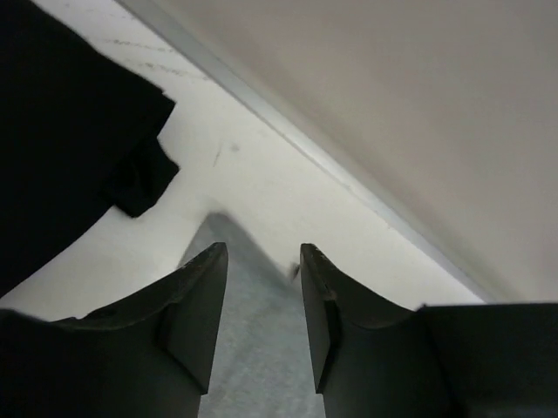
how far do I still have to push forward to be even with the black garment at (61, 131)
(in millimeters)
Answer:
92 millimeters
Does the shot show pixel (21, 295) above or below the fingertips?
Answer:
Below
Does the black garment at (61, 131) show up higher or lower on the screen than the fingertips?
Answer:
Higher
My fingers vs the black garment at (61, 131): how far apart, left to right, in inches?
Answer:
Left by 5.0 inches
